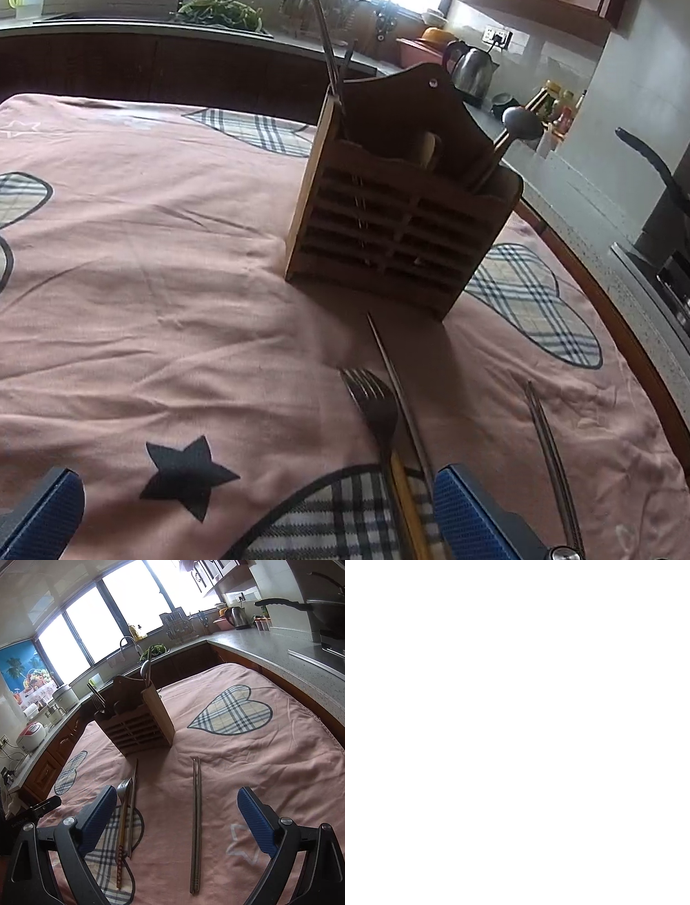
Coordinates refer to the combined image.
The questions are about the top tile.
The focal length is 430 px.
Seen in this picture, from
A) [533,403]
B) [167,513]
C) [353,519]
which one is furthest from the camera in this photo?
[533,403]

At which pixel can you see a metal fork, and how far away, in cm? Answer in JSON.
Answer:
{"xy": [375, 404], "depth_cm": 25.7}

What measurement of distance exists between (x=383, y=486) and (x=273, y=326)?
126 mm

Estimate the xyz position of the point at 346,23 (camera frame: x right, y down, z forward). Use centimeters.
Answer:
(6.1, -108.9, 157.7)

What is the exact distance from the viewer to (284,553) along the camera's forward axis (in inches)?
6.60

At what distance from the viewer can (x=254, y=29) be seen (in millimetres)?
1333

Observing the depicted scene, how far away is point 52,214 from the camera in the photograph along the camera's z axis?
0.948 feet

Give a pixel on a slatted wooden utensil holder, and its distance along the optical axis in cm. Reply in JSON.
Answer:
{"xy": [399, 218], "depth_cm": 30.5}

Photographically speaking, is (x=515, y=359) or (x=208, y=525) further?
(x=515, y=359)

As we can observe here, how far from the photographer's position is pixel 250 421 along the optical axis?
0.214m

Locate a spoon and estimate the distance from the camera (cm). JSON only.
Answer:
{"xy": [519, 126], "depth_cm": 31.4}

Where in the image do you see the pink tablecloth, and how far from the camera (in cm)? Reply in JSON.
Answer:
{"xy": [110, 336], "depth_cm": 22.2}

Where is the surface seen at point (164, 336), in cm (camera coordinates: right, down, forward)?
(-10.8, 3.3, 24.0)

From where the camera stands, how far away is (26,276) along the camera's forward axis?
23.0 centimetres

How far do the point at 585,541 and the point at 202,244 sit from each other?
0.374 metres

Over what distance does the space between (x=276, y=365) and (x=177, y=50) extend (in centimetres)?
126.4

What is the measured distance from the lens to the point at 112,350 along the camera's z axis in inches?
8.48

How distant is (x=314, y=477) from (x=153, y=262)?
7.39 inches

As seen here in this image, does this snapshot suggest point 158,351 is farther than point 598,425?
No

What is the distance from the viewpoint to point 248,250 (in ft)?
1.109

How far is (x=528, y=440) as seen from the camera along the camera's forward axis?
0.287 meters
